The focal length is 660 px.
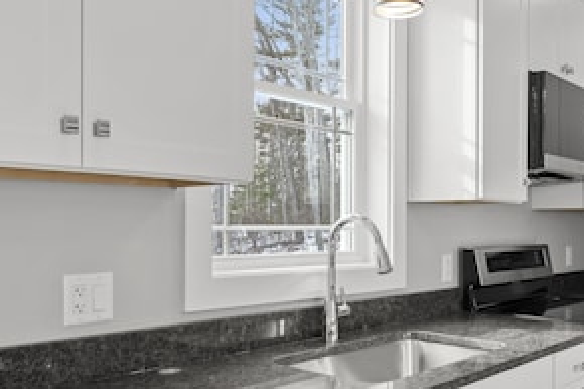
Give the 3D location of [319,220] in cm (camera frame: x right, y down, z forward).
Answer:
(10, 9, 233)

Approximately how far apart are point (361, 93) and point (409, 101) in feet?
0.67

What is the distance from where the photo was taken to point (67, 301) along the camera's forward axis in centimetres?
154

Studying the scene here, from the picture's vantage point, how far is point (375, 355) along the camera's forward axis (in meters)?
2.12

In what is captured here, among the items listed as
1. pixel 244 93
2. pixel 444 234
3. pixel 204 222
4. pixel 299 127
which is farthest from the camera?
pixel 444 234

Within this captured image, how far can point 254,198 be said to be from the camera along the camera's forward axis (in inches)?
84.0

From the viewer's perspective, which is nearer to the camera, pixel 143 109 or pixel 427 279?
pixel 143 109

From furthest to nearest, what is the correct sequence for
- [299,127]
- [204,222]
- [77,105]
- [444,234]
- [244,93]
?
[444,234]
[299,127]
[204,222]
[244,93]
[77,105]

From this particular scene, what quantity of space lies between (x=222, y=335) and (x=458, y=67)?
4.24 feet

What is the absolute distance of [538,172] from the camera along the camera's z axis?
2582 millimetres

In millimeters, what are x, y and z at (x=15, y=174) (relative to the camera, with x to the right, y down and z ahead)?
(-556, -38, 1392)

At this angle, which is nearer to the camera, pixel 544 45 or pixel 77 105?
pixel 77 105

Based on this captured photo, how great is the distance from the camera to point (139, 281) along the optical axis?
1683 millimetres

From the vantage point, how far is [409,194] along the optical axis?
8.14 ft

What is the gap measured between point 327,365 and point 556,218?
7.26 ft

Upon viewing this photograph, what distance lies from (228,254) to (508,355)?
878mm

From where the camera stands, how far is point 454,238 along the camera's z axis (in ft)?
8.97

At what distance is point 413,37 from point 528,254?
1.24 m

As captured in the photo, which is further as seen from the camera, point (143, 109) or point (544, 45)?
point (544, 45)

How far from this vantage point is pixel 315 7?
2352mm

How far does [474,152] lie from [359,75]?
0.50m

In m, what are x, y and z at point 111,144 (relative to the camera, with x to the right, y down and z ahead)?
(-0.33, -0.09, 1.28)

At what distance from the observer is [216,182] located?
1.50m
